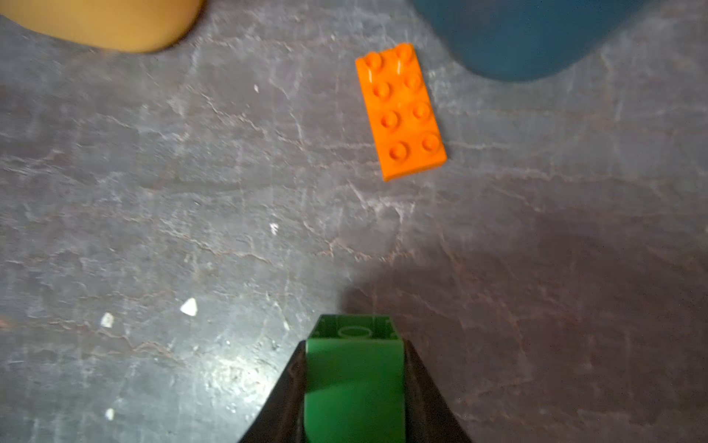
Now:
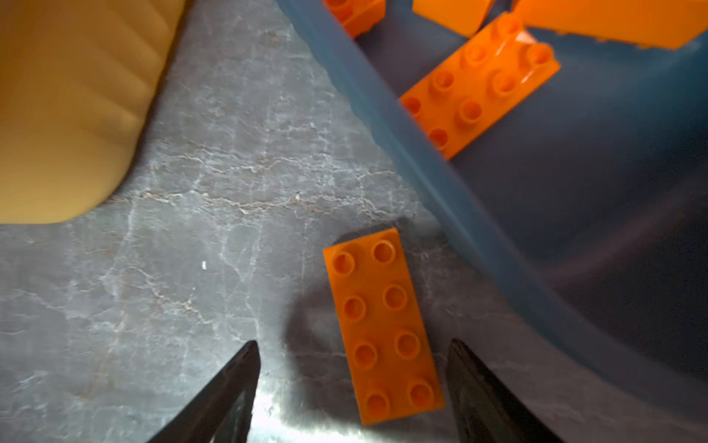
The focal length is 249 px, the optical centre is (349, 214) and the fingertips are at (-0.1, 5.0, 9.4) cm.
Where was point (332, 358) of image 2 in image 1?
[359, 148]
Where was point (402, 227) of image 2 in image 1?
[416, 51]
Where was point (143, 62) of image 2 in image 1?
out of view
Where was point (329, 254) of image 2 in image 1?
[361, 58]
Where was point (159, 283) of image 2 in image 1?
[218, 103]
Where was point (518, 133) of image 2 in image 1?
out of view
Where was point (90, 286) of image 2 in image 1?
[159, 108]
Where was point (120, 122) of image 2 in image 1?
out of view
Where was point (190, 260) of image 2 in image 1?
[244, 85]
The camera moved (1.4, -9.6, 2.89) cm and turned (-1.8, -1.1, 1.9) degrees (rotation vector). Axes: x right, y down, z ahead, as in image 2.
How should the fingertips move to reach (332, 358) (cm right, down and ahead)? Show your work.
In image 1: (359, 148)
Lens distortion: small
With the camera's turn undone = (359, 148) rotated by (1.8, 1.1, -1.9) degrees = (362, 139)
Disparity in y = 139 - 358 = -219 px
Pixels from centre = 139 - 214 = -75 px
Depth = (focal length * move down - pixels from centre * move ahead) / disparity = (249 * (-9.6) - (-75) * 2.89) / (-219) = (-2390.4 - (-216.75)) / (-219) = -2173.65 / (-219) = 9.9 cm
Right of the camera ~ -0.7 cm
Down from the camera ~ 5.4 cm
From the fingertips = (right, down, depth) - fingertips = (-0.7, 5.4, 9.9) - (-0.1, 5.0, 9.4) = (-0.6, 0.4, 0.5) cm
Would closing now pinch that exact spot? yes
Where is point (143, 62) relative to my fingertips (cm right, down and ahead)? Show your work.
In image 1: out of view, so can't triangulate
Depth by eye ~ 11.6 cm
Right of the camera ~ -9.6 cm
Down from the camera ~ -6.7 cm
From the fingertips = (right, down, depth) - fingertips = (-9.6, -6.7, 11.6) - (-0.1, 5.0, 9.4) = (-9.5, -11.7, 2.2) cm
Would closing now pinch that exact spot? no
